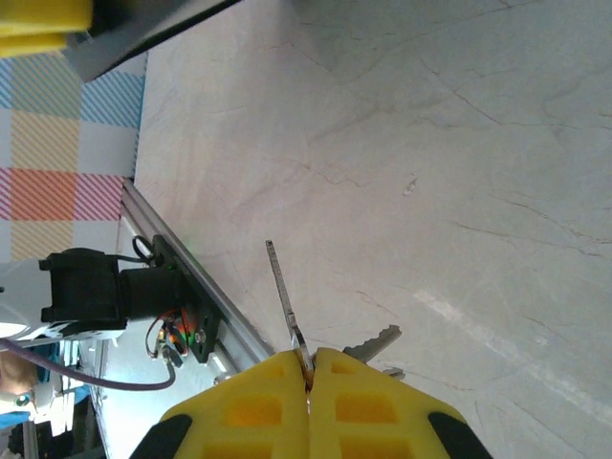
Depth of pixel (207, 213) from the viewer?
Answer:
Roughly 406 millimeters
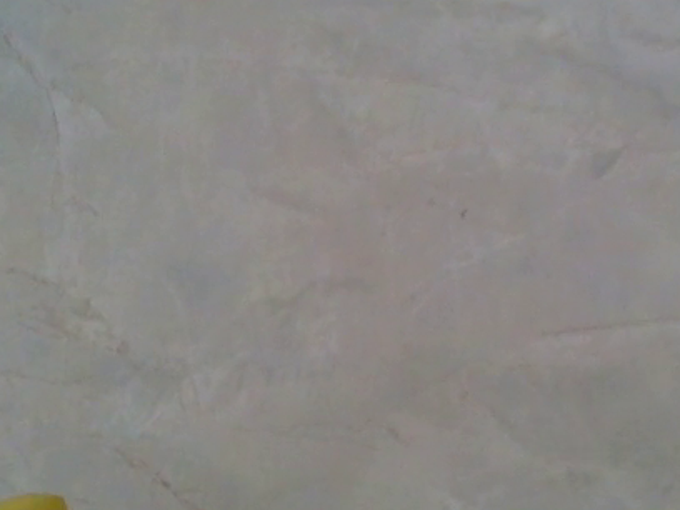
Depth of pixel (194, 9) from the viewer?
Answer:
Roughly 248 millimeters
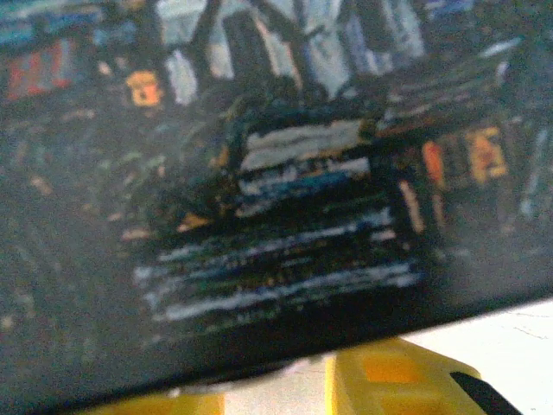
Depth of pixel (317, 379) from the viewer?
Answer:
Roughly 112 millimeters
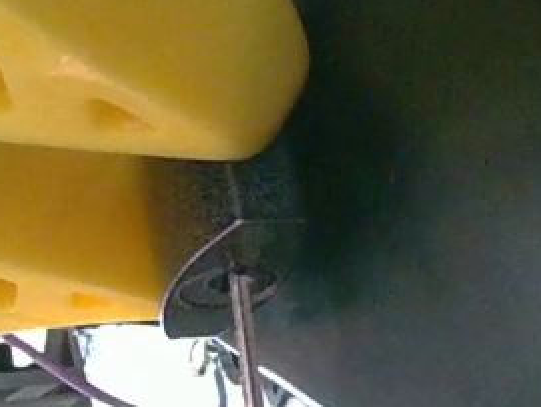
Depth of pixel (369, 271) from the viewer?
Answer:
Roughly 77 millimeters
